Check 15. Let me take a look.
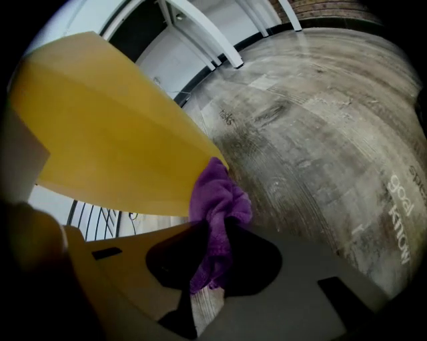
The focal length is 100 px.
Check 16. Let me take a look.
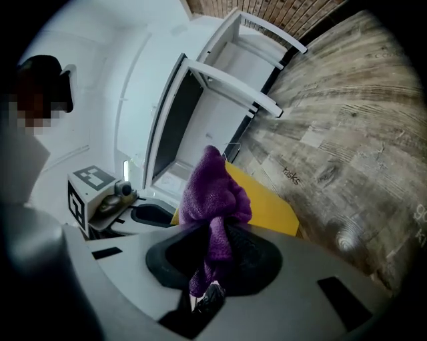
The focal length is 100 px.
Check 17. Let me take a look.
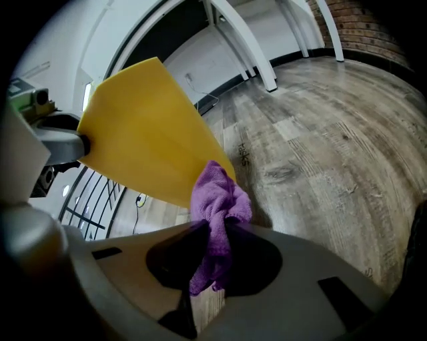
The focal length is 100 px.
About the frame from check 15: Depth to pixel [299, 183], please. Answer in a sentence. The camera is separated from pixel [299, 183] by 0.107 meters.
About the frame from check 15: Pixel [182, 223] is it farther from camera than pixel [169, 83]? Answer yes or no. no
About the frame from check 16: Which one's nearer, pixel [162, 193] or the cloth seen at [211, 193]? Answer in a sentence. Of pixel [162, 193] and the cloth seen at [211, 193], the one in front from the camera's view is the cloth seen at [211, 193].
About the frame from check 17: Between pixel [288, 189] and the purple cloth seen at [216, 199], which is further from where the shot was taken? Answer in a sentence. Checking the purple cloth seen at [216, 199] against pixel [288, 189], the farther from the camera turns out to be pixel [288, 189].
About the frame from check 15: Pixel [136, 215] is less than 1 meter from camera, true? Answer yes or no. yes
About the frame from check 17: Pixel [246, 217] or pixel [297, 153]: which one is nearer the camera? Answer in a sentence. Comparing how far pixel [246, 217] and pixel [297, 153] are from the camera, the nearer is pixel [246, 217].
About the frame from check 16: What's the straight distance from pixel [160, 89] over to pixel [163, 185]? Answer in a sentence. As the crow flies, pixel [160, 89] to pixel [163, 185] is 1.427 meters.
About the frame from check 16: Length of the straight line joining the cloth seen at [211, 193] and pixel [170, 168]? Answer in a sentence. The distance separating the cloth seen at [211, 193] and pixel [170, 168] is roughly 1.447 meters.
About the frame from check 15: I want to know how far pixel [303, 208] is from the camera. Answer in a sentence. Pixel [303, 208] is at a depth of 0.094 meters.
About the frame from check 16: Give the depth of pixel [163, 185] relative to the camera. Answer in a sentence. The distance from the camera to pixel [163, 185] comes out to 1.439 meters.
